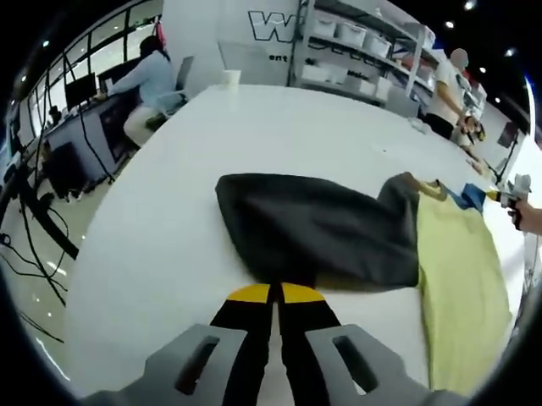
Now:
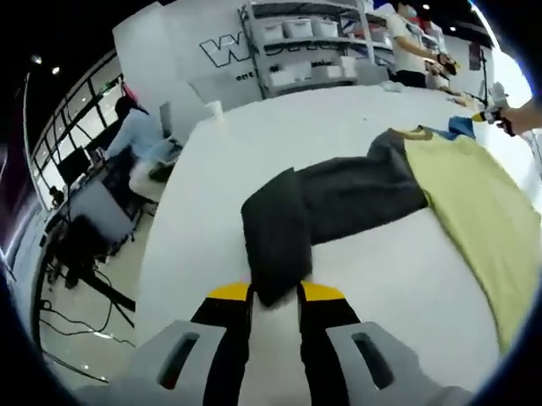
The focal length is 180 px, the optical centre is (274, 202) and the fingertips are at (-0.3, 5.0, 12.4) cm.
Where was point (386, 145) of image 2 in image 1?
[402, 195]
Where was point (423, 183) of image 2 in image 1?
[422, 254]
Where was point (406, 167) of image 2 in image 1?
[413, 230]
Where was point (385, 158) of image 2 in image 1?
[398, 212]
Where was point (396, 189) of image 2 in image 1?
[392, 251]
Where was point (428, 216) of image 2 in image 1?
[413, 297]
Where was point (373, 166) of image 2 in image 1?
[377, 211]
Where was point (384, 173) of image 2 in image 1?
[385, 225]
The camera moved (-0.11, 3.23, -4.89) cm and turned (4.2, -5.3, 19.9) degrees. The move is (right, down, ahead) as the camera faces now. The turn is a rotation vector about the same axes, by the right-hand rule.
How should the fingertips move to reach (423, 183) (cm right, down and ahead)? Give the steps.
Same point in image 1: (422, 254)
Lens distortion: too large to triangulate
Estimated depth ≈ 17.7 cm
Right of the camera ≈ 19.6 cm
Down from the camera ≈ -2.6 cm
Offset = (right, down, depth) - fingertips = (19.6, -2.6, 17.7) - (-0.3, 5.0, 12.4) = (19.9, -7.6, 5.3) cm
Between the fingers? no
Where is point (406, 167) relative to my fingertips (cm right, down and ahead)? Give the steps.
Same point in image 1: (413, 230)
Lens distortion: noticeable, but triangulation still works here
Without the rotation = (413, 230) rotated by (-4.2, 5.3, -19.9) degrees = (446, 190)
Parallax in x = 446 - 406 = 40 px
Pixels from centre = 446 - 274 = 172 px
Depth = (focal length × move right - pixels from centre × move ahead) / parallax = (180 × (-0.11) - 172 × (-4.89)) / 40 = (-19.8 - (-841.08)) / 40 = 821.28 / 40 = 20.5 cm
Right of the camera ≈ 18.9 cm
Down from the camera ≈ -5.0 cm
Offset = (right, down, depth) - fingertips = (18.9, -5.0, 20.5) - (-0.3, 5.0, 12.4) = (19.2, -10.0, 8.1) cm
Between the fingers? no
